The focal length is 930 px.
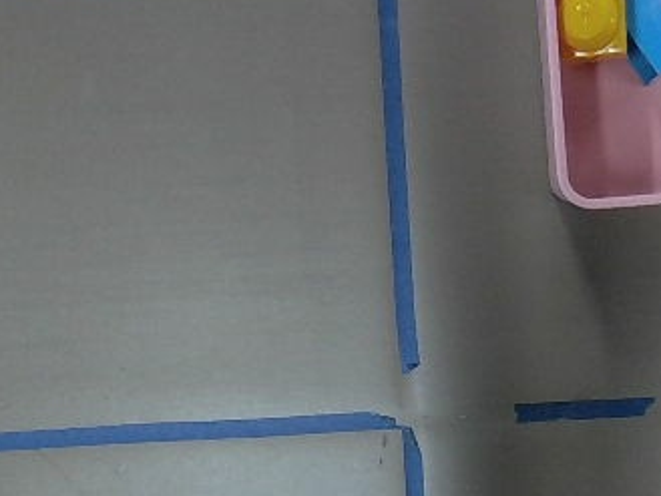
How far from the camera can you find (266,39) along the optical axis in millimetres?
500

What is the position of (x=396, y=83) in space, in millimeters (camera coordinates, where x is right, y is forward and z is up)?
(35, 492, 85)

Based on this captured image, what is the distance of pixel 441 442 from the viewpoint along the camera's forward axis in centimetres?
48.6

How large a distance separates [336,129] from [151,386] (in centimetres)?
16.8

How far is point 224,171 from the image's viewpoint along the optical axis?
0.502 m

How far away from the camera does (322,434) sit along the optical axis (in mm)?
494

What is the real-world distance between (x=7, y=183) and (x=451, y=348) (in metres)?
0.248

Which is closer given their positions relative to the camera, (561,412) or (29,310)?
(561,412)

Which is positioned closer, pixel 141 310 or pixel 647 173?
pixel 647 173

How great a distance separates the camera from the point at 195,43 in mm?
505

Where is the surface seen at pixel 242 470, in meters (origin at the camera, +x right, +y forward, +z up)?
(-0.047, 0.499, -0.119)

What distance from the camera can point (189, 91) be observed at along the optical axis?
505 millimetres

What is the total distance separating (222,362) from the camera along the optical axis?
50.1cm

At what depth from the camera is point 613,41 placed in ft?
1.389

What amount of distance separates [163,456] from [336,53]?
23.2 cm

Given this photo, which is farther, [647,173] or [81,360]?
[81,360]

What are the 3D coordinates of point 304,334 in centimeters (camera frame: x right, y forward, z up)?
(-1.4, 49.6, -4.6)

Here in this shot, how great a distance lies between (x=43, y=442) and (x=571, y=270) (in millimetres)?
296

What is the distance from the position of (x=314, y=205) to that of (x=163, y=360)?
11.5 cm

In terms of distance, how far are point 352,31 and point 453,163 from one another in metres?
0.085

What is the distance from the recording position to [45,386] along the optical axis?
20.15 inches
